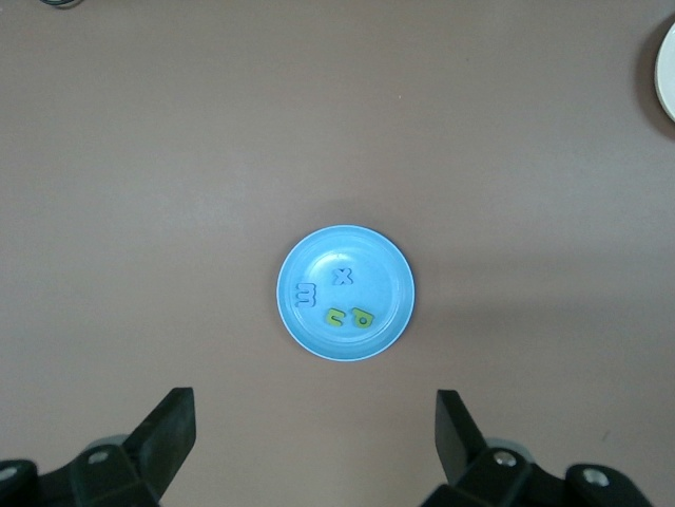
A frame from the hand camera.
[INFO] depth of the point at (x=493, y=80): 590 millimetres
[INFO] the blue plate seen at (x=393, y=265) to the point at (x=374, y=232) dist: 58 millimetres
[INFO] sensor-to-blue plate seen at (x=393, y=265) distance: 604 millimetres
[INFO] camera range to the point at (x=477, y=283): 611 millimetres
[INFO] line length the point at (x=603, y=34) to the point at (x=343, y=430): 698 millimetres
